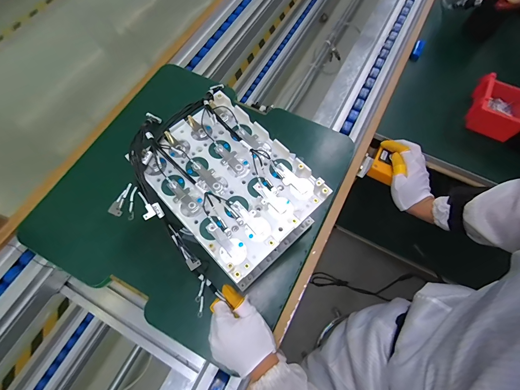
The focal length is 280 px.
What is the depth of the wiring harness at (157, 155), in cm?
42.1
